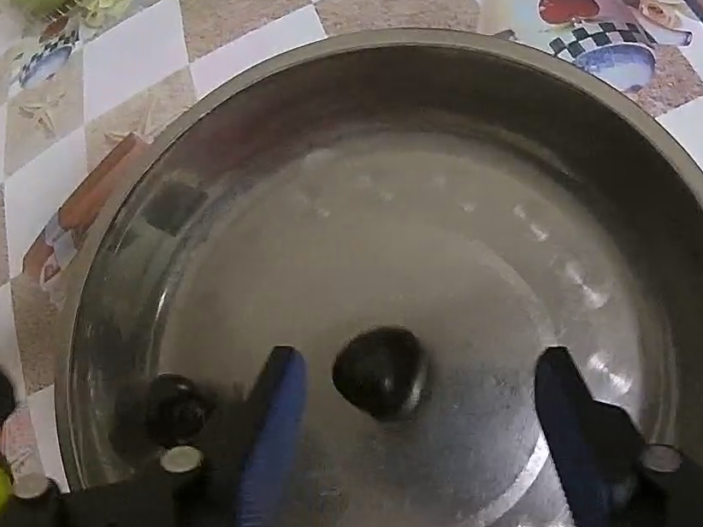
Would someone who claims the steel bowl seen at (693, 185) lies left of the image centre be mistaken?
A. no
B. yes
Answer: B
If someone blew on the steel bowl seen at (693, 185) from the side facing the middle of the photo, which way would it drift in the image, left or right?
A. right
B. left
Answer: A
